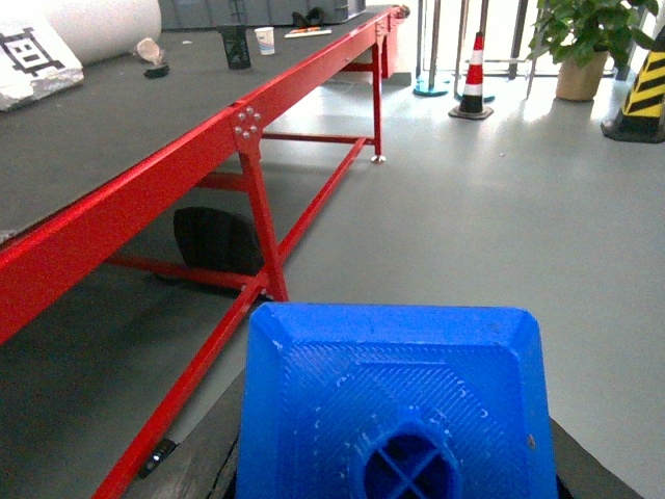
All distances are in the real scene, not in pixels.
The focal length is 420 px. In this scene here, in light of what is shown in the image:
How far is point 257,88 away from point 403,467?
1.26 meters

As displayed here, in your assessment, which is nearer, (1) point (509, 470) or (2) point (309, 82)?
(1) point (509, 470)

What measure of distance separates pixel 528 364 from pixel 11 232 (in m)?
0.78

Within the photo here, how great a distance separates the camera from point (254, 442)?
2.52 inches

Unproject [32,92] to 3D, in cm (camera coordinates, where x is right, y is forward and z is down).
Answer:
(-90.1, 121.7, -49.3)

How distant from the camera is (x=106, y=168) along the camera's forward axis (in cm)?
79.8

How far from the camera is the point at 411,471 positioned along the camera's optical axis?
61 millimetres

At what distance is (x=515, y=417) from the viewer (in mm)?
61

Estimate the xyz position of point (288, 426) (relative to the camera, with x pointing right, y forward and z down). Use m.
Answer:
(-0.008, 0.062, 0.025)

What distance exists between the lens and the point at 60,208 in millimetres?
678

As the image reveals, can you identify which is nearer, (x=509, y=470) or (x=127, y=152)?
(x=509, y=470)

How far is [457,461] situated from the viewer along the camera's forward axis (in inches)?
2.38

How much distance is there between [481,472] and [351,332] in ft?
0.09

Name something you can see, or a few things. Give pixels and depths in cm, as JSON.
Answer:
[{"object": "white board", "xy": [32, 57], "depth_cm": 123.6}, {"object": "red table", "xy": [157, 177], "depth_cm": 83.0}]

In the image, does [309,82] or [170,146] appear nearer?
[170,146]

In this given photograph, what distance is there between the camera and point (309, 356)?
62 millimetres

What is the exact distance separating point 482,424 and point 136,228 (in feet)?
2.76

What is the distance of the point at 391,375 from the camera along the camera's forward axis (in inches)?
2.46
